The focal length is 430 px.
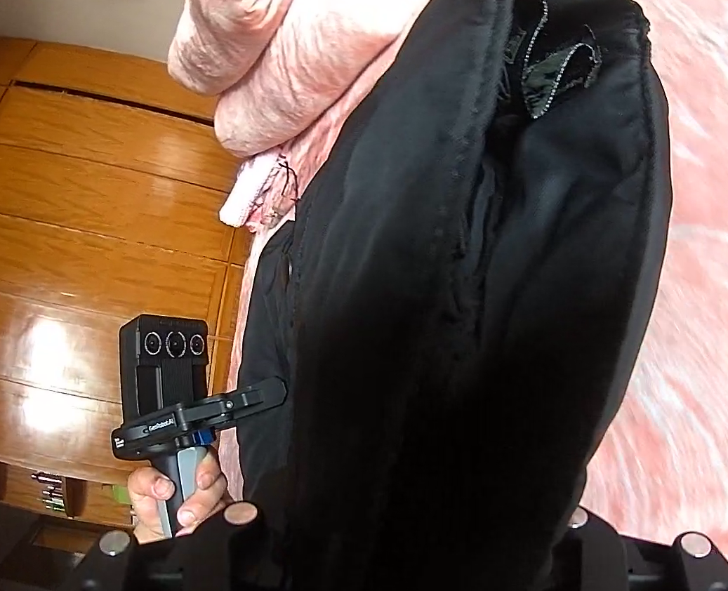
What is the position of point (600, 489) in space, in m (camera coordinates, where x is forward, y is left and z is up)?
(0.180, -0.120, -0.098)

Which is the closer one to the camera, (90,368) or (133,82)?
(90,368)

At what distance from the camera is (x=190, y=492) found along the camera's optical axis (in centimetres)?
29.2

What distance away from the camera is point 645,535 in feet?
0.484

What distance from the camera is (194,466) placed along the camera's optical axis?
0.297m

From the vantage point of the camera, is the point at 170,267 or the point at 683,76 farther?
the point at 170,267

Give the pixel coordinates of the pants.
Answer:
[474,319]

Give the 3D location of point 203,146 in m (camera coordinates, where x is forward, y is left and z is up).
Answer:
(2.238, 0.923, 0.854)

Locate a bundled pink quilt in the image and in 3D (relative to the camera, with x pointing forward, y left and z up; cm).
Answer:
(292, 10), at (57.0, 12.4, 45.3)

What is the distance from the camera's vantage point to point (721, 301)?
14.3 centimetres

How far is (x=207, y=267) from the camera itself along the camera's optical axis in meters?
2.116

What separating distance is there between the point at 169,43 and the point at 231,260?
4.567ft

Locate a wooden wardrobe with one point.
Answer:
[39, 234]

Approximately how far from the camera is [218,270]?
2141 mm

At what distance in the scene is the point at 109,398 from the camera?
171.9 cm

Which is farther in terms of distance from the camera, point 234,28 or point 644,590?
point 234,28

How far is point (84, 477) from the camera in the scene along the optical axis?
1.556 m

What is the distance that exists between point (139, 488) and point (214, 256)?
6.542 ft

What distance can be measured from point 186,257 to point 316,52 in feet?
5.591

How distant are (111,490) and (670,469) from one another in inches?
85.49
